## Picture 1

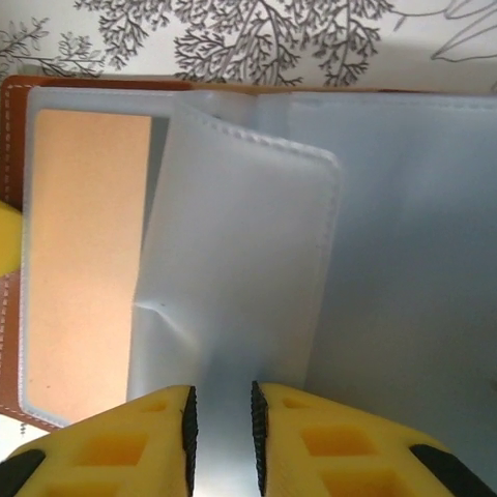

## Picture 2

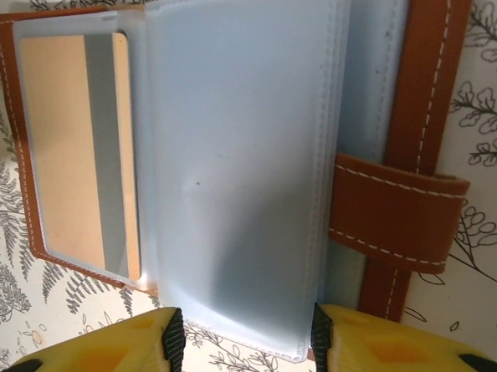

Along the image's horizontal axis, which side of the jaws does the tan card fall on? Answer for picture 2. Left.
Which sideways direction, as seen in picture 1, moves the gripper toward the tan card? Left.
